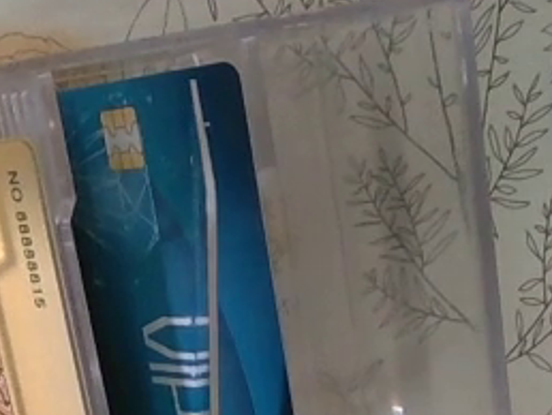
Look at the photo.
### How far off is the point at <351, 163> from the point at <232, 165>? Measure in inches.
Just about 2.6in.

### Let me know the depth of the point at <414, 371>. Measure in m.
It's 0.209m away.

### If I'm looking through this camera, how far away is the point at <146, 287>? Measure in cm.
That's 15.2cm.

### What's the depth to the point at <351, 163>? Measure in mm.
Somewhere near 198mm.

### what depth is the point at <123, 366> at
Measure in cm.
Approximately 16.0cm.

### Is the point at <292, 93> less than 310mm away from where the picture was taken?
Yes

